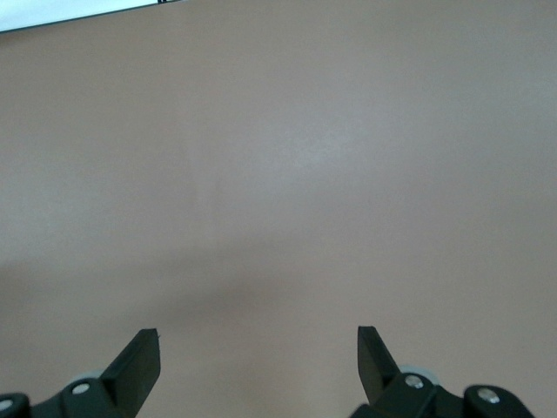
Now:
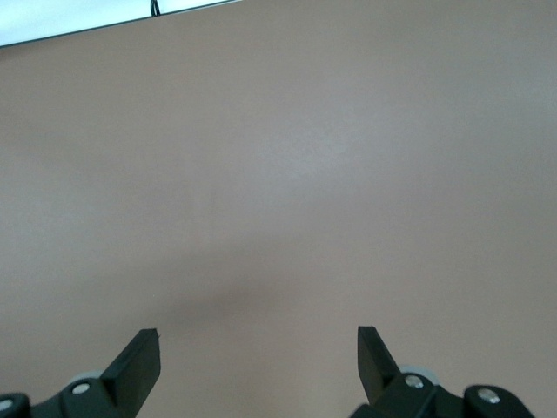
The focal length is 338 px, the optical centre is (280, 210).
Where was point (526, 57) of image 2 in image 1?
[531, 51]
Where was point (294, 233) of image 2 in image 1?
[297, 223]
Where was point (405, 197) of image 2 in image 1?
[407, 188]
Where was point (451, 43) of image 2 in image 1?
[456, 35]
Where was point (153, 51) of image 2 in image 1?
[159, 38]
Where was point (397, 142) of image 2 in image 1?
[401, 134]
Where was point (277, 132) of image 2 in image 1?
[281, 122]
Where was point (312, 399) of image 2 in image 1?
[312, 386]
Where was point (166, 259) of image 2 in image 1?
[170, 247]
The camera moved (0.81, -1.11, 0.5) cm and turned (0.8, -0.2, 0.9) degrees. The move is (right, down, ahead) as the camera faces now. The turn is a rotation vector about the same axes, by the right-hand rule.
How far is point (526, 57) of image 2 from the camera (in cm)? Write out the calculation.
Same point in image 1: (531, 51)
Lens distortion: small
Corrected for the turn = (531, 51) rotated by (-0.8, 0.2, -0.9) degrees = (529, 52)
Parallax in y = 52 - 57 = -5 px, too small to triangulate
Depth ≈ 62.3 cm
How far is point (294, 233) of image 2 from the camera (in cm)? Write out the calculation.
Same point in image 1: (297, 223)
Lens distortion: small
Corrected for the turn = (297, 223) rotated by (-0.8, 0.2, -0.9) degrees = (298, 227)
Parallax in y = 227 - 233 = -6 px, too small to triangulate
Depth ≈ 63.9 cm
